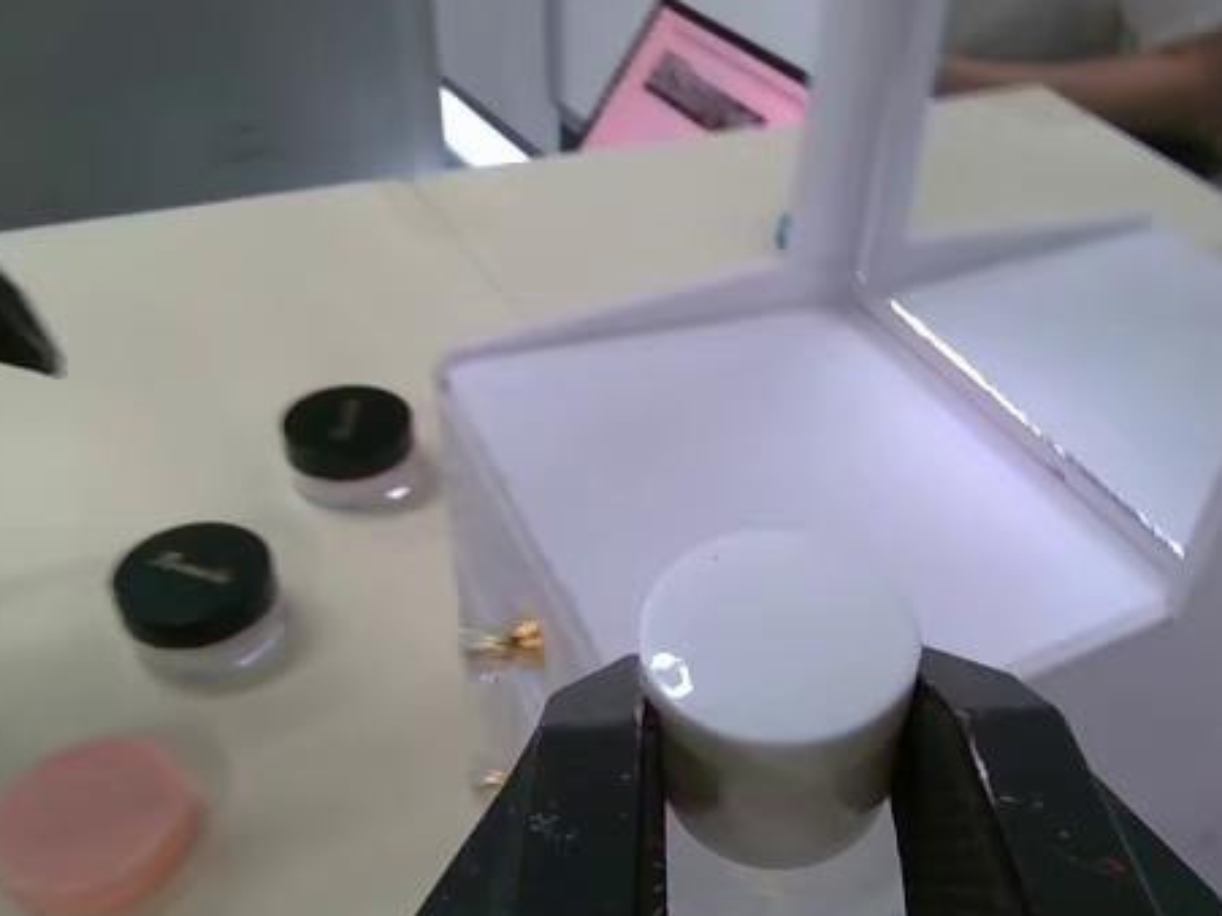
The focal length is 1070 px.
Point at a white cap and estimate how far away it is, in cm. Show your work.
Location: (778, 651)
Endpoints: (780, 532), (780, 865)
Apparent size = 865 − 532 = 333 px
True size ≈ 3.0 cm
Depth = focal length × true size / apparent size = 1070 × 3.0 / 333 = 9.6 cm
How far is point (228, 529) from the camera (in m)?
0.37
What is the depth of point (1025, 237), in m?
0.33
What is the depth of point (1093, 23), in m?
0.93
